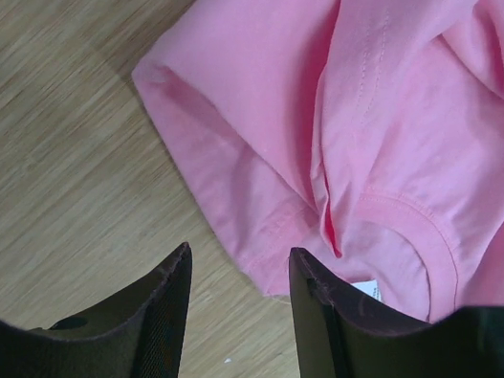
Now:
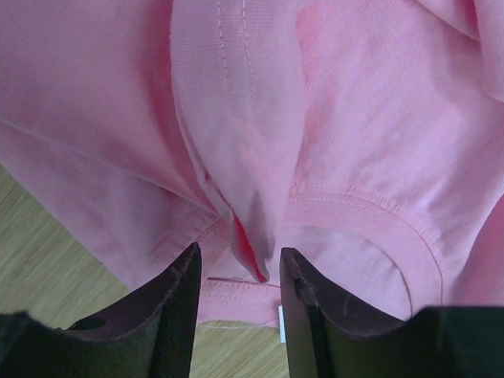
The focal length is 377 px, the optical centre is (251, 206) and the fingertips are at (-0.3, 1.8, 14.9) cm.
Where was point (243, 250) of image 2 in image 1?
[328, 230]
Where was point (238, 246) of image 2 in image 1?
[325, 227]
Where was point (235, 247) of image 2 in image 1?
[323, 227]
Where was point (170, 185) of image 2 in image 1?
[284, 173]
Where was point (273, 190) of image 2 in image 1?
[357, 186]
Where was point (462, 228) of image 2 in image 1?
[478, 237]
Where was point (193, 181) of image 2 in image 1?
[305, 171]
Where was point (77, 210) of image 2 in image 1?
[209, 185]
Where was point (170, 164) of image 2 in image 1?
[290, 156]
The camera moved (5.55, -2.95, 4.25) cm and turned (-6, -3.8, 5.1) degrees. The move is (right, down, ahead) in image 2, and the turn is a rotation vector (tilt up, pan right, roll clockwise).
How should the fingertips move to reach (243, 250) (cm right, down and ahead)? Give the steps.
Match in image 1: (328, 230)
Lens distortion: small
With the camera's turn undone = (328, 230) rotated by (6, 3.8, -5.1) degrees = (355, 182)
Shift in x = 355 − 243 = 112 px
Pixels from centre = 355 − 251 = 104 px
Depth = (focal length × move right − pixels from centre × move ahead) ÷ shift = (377 × 5.55 − 104 × 4.25) ÷ 112 = (2092.35 − 442) ÷ 112 = 1650.35 ÷ 112 = 14.7 cm
Right of the camera = (x − centre x) × depth ÷ focal length = (243 − 251) × 14.7 ÷ 377 = -0.3 cm
Down from the camera = (y − centre y) × depth ÷ focal length = (250 − 206) × 14.7 ÷ 377 = 1.7 cm
From the fingertips = (right, down, depth) − fingertips = (-0.3, 1.7, 14.7) − (-0.3, 1.8, 14.9) = (0.0, -0.1, -0.2) cm
Between the fingers? yes
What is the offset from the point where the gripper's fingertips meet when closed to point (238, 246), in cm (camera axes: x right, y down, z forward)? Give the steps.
Match in image 1: (325, 227)
Lens distortion: small
With the camera's turn undone = (325, 227) rotated by (6, 3.8, -5.1) degrees = (351, 180)
Shift in x = 351 − 238 = 113 px
Pixels from centre = 351 − 251 = 100 px
Depth = (focal length × move right − pixels from centre × move ahead) ÷ shift = (377 × 5.55 − 100 × 4.25) ÷ 113 = (2092.35 − 425) ÷ 113 = 1667.35 ÷ 113 = 14.8 cm
Right of the camera = (x − centre x) × depth ÷ focal length = (238 − 251) × 14.8 ÷ 377 = -0.5 cm
Down from the camera = (y − centre y) × depth ÷ focal length = (246 − 206) × 14.8 ÷ 377 = 1.6 cm
From the fingertips = (right, down, depth) − fingertips = (-0.5, 1.6, 14.8) − (-0.3, 1.8, 14.9) = (-0.2, -0.2, -0.1) cm
Between the fingers? yes
